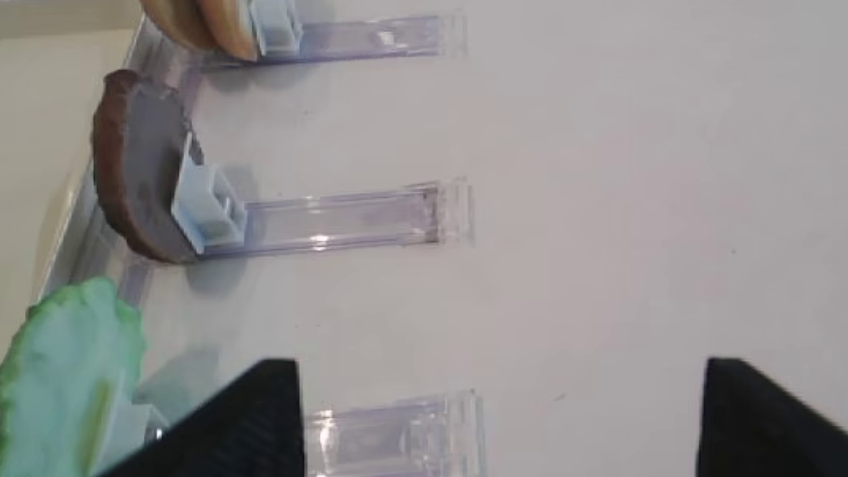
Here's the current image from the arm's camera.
the racked lettuce located at (64, 384) distance (gripper tips)	205 mm
